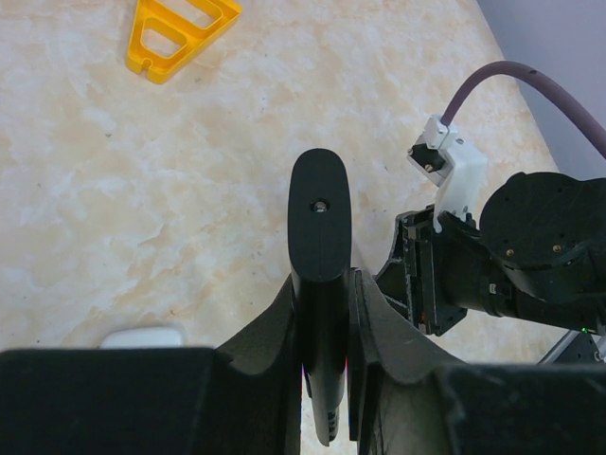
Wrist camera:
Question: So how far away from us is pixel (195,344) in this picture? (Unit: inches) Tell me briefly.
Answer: Maybe 12.8 inches.

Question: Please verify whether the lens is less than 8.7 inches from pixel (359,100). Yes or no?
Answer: no

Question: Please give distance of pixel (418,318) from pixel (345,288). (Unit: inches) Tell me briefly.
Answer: 9.8 inches or so.

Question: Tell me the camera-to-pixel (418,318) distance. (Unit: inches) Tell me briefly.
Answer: 12.6 inches.

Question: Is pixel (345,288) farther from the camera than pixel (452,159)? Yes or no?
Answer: no

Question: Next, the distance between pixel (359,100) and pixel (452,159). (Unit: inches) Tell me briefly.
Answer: My estimate is 8.7 inches.

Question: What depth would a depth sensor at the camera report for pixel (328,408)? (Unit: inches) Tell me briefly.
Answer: I'd say 5.2 inches.

